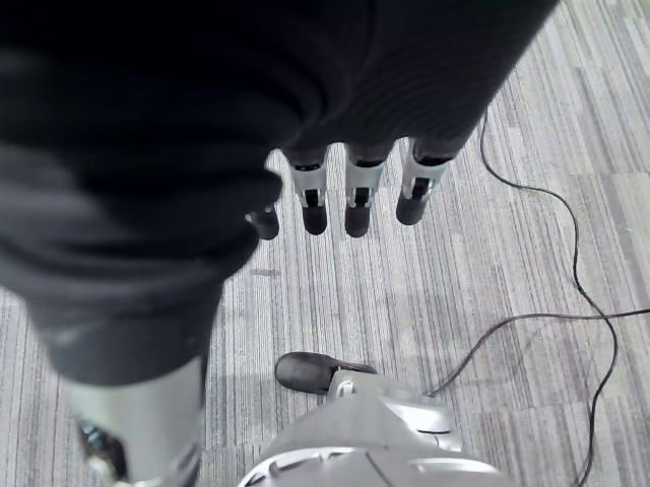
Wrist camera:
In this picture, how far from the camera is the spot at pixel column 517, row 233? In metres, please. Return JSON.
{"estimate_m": 0.680}

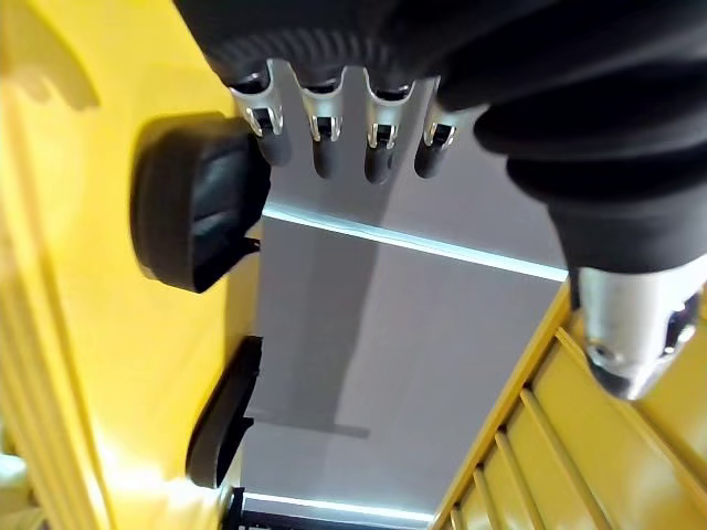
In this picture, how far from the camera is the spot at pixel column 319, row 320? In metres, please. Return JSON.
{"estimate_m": 1.094}

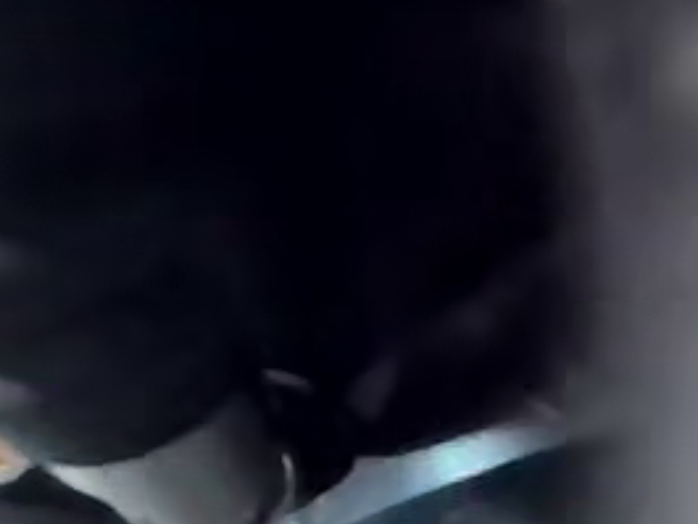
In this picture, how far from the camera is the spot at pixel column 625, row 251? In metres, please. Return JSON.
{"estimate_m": 0.092}

